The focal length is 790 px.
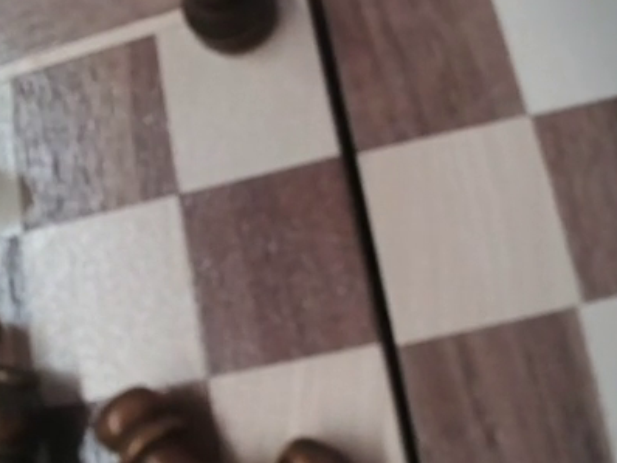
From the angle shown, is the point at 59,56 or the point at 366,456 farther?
the point at 59,56

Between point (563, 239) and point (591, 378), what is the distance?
0.021 m

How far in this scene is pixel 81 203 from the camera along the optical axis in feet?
0.434

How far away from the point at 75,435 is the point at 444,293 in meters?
0.063

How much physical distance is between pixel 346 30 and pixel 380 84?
12 millimetres

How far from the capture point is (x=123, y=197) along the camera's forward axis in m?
0.131

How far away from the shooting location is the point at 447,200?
4.77 inches

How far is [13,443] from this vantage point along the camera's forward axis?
11.4 centimetres

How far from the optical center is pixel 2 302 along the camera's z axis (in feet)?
0.431

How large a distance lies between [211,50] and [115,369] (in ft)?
0.184

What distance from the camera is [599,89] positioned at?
0.121m

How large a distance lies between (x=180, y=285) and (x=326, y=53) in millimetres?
47

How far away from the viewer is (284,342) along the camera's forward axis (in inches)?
4.76

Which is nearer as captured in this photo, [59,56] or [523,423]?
[523,423]

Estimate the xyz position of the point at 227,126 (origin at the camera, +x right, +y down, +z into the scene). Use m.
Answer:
(-0.014, -0.018, 0.130)

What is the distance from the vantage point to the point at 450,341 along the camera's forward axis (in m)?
0.116

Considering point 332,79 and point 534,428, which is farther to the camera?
point 332,79

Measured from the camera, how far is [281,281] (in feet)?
0.404

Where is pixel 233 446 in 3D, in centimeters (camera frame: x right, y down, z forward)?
(-1.1, 3.3, 11.9)

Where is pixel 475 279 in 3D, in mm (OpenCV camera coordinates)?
(25, 7, 118)

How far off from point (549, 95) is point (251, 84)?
4.9 centimetres
